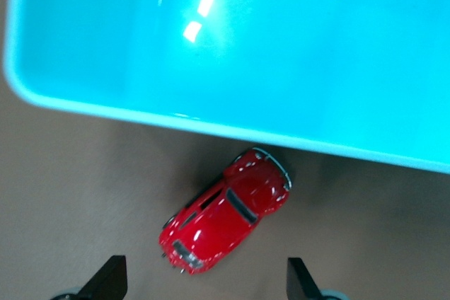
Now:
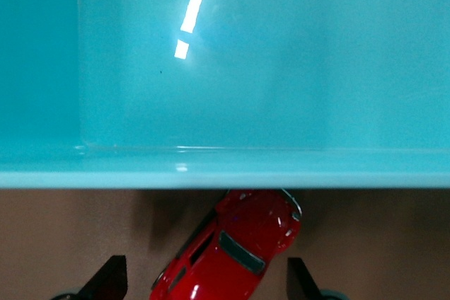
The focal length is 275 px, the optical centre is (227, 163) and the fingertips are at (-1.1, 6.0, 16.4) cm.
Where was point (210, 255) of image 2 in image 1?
[217, 205]
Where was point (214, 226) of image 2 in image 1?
[222, 184]
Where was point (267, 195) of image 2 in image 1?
[266, 167]
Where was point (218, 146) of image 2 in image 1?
[237, 116]
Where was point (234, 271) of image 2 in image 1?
[234, 219]
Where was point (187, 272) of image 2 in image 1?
[196, 216]
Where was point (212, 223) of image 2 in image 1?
[221, 182]
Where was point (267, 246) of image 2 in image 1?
[261, 206]
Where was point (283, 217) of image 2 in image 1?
[276, 187]
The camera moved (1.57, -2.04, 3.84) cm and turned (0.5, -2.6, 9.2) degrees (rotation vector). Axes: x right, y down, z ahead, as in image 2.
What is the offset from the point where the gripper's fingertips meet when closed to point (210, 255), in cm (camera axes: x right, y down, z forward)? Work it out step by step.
In image 1: (217, 205)
Lens distortion: small
With the camera's turn undone = (217, 205) rotated by (-0.5, 2.6, -9.2) degrees = (236, 208)
Disparity in y = 208 - 255 = -47 px
Pixels from centre = 208 - 163 = 45 px
Depth = (focal length * move down - pixels from centre * move ahead) / disparity = (275 * (-2.04) - 45 * 3.84) / (-47) = (-561 - 172.8) / (-47) = -733.8 / (-47) = 15.6 cm
Right of the camera = (x - centre x) * depth / focal length = (210 - 227) * 15.6 / 275 = -1.0 cm
Down from the camera = (y - centre y) * depth / focal length = (255 - 163) * 15.6 / 275 = 5.2 cm
From the fingertips = (right, down, depth) - fingertips = (-1.0, 5.2, 15.6) - (-1.1, 6.0, 16.4) = (0.1, -0.8, -0.8) cm
If I closed now, would that point be between the fingertips? yes
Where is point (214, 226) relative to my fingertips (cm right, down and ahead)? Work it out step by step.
In image 1: (222, 184)
Lens distortion: small
With the camera's turn undone = (222, 184) rotated by (-0.5, 2.6, -9.2) degrees = (238, 186)
Disparity in y = 186 - 226 = -40 px
Pixels from centre = 186 - 163 = 23 px
Depth = (focal length * move down - pixels from centre * move ahead) / disparity = (275 * (-2.04) - 23 * 3.84) / (-40) = (-561 - 88.32) / (-40) = -649.32 / (-40) = 16.2 cm
Right of the camera = (x - centre x) * depth / focal length = (214 - 227) * 16.2 / 275 = -0.8 cm
Down from the camera = (y - centre y) * depth / focal length = (226 - 163) * 16.2 / 275 = 3.7 cm
From the fingertips = (right, down, depth) - fingertips = (-0.8, 3.7, 16.2) - (-1.1, 6.0, 16.4) = (0.3, -2.3, -0.2) cm
If I closed now, would that point be between the fingertips? no
